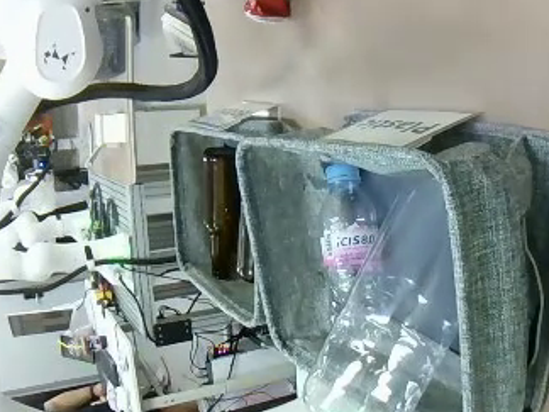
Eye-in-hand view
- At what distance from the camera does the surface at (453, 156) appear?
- 343 millimetres
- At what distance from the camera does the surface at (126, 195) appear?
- 2239 millimetres
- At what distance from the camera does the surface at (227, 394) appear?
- 2557 millimetres
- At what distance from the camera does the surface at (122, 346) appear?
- 2353 millimetres
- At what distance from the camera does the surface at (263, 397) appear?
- 2563 millimetres
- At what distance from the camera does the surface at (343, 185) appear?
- 578 millimetres
